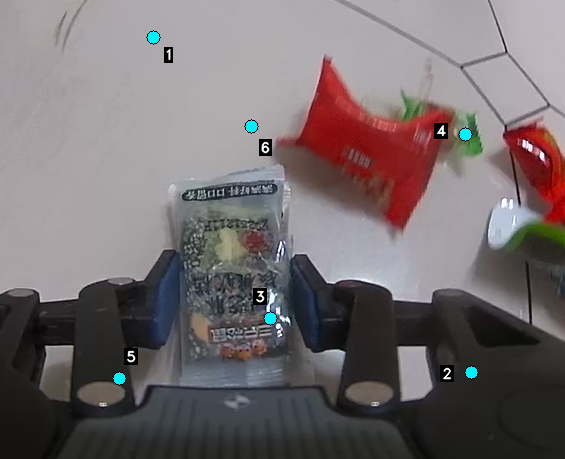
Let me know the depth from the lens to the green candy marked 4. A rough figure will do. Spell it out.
Twenty centimetres.
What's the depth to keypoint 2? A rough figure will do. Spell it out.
Seven centimetres.
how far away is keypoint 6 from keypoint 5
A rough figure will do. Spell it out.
Sixteen centimetres.
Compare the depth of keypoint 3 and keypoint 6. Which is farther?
Keypoint 6.
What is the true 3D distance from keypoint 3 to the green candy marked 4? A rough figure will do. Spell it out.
Twelve centimetres.
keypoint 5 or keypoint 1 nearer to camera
Keypoint 5.
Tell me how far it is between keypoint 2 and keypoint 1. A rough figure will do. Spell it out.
Twenty-three centimetres.
